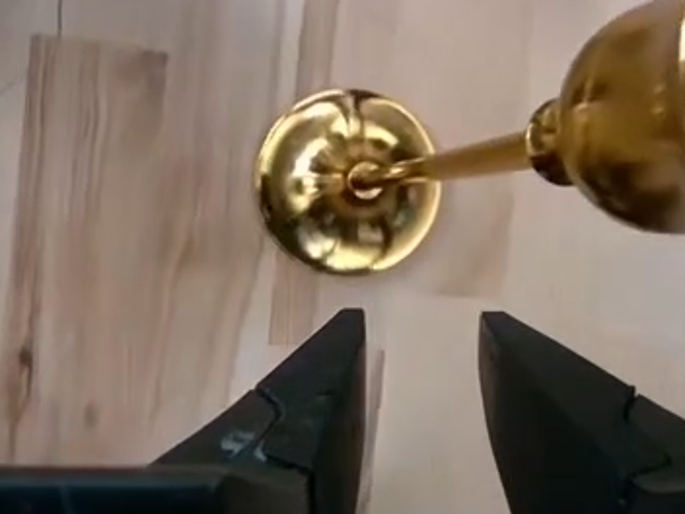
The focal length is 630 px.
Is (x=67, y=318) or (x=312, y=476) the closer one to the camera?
(x=312, y=476)

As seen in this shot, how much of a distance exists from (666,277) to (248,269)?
16.9 centimetres

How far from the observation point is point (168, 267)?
219 millimetres

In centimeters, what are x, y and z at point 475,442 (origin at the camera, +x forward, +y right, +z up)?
(24.6, 5.2, -7.2)

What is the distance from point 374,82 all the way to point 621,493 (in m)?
0.19

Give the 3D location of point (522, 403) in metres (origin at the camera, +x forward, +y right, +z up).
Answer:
(0.079, 0.023, -0.018)

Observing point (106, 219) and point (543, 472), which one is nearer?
point (543, 472)

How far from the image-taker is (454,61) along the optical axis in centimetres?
23.0

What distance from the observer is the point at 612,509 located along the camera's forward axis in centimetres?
5.8

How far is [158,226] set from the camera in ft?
0.71

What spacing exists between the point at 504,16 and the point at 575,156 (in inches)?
7.50

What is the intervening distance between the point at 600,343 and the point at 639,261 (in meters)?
0.04

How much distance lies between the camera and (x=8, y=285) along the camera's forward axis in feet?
0.69

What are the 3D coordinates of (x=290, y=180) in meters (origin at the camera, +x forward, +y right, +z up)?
(0.218, -0.018, 0.027)

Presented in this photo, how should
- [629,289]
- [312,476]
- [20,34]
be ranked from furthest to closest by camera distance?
[629,289], [20,34], [312,476]

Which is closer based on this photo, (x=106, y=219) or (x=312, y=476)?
(x=312, y=476)

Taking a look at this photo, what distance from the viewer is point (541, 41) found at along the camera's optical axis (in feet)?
0.77

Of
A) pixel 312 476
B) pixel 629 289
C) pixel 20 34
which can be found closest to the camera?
pixel 312 476

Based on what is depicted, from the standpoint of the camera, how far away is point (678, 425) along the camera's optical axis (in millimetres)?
65

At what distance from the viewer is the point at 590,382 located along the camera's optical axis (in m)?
0.07

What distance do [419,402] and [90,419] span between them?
117 millimetres

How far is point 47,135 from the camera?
20.8 cm
